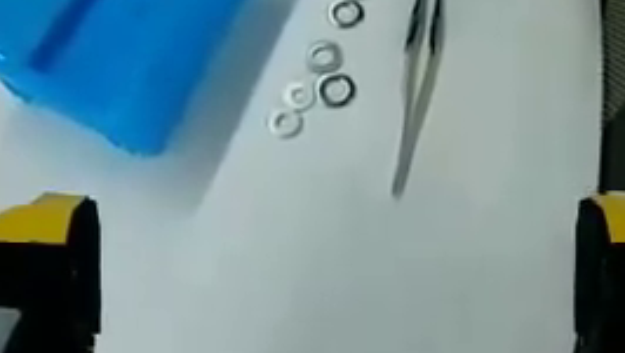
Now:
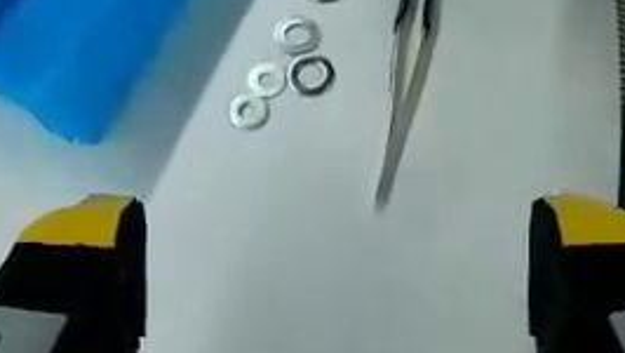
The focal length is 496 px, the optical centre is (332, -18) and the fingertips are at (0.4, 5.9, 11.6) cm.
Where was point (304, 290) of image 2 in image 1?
[336, 270]
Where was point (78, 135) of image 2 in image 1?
[141, 148]
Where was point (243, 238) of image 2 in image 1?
[284, 229]
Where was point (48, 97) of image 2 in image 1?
[114, 118]
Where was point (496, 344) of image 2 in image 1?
[499, 315]
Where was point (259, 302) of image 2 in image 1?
[299, 281]
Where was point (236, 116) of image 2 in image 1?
[274, 127]
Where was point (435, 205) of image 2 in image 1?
[443, 197]
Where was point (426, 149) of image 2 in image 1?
[438, 149]
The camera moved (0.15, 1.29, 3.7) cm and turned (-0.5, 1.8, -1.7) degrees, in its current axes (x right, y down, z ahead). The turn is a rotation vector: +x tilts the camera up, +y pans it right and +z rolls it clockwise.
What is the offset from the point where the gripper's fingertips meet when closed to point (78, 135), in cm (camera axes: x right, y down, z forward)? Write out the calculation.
Same point in image 1: (141, 148)
Lens distortion: too large to triangulate
Depth by eye ≈ 16.2 cm
Right of the camera ≈ -9.5 cm
Down from the camera ≈ 5.7 cm
From the fingertips = (right, down, depth) − fingertips = (-9.5, 5.7, 16.2) − (0.4, 5.9, 11.6) = (-9.9, -0.2, 4.6) cm
Between the fingers? no
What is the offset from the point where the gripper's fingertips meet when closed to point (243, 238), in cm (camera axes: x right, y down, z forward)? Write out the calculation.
Same point in image 1: (284, 229)
Lens distortion: too large to triangulate
Depth by eye ≈ 15.2 cm
Right of the camera ≈ -3.1 cm
Down from the camera ≈ 8.8 cm
From the fingertips = (right, down, depth) − fingertips = (-3.1, 8.8, 15.2) − (0.4, 5.9, 11.6) = (-3.5, 2.9, 3.6) cm
Between the fingers? no
